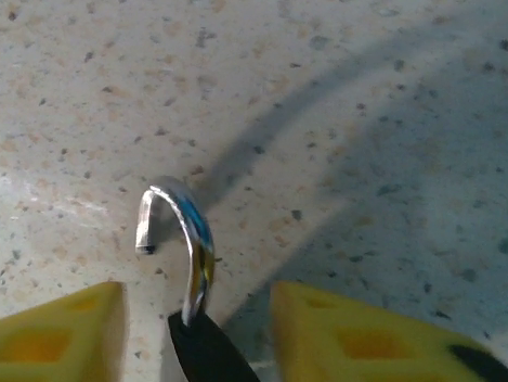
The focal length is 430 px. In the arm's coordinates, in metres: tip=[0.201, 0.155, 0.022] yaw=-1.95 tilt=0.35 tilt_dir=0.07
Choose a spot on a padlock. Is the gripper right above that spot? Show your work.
Padlock: pixel (205, 368)
Going straight down, the gripper lands at: (199, 303)
Error right in the picture ≈ 0.004 m
Error up in the picture ≈ -0.006 m
Picture right, in the arm's axes = (cos(yaw), sin(yaw)) = (cos(-1.95), sin(-1.95)) = (-0.370, -0.929)
Picture up, in the arm's axes = (-sin(yaw), cos(yaw)) = (0.929, -0.370)
Move = error right · picture right + error up · picture up = 0.004 · (-0.370, -0.929) + (-0.006) · (0.929, -0.370) = (-0.007, -0.001) m
Target = tip + move = (0.201, 0.155) + (-0.007, -0.001) = (0.194, 0.154) m
Length of the move = √((-0.007)² + (-0.001)²) = 0.007 m
Lined up (within 0.02 m)? 0.007 < 0.02, so yes
